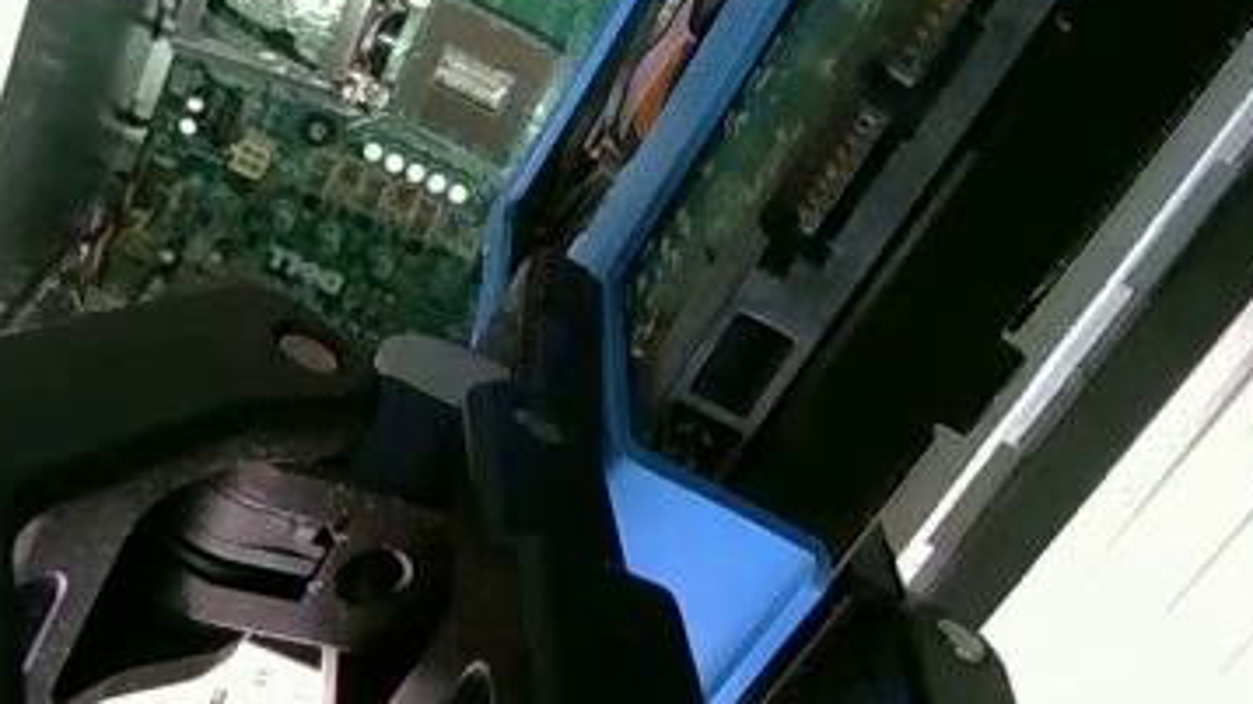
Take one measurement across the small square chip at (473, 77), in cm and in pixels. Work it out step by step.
Physical size: about 3.9 cm
Endpoints: (445, 134), (502, 21)
Apparent size = sqrt((502 - 445)^2 + (134 - 21)^2) = 127 px
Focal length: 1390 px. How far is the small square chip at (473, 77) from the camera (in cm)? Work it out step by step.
Depth = focal length * physical size / apparent size = 1390 * 3.9 / 127 = 42.7 cm
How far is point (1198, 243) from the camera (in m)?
0.293
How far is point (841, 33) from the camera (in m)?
0.130
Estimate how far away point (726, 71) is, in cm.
14.5
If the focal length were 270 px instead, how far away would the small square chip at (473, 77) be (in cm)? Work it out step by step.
Depth = focal length * physical size / apparent size = 270 * 3.9 / 127 = 8.3 cm
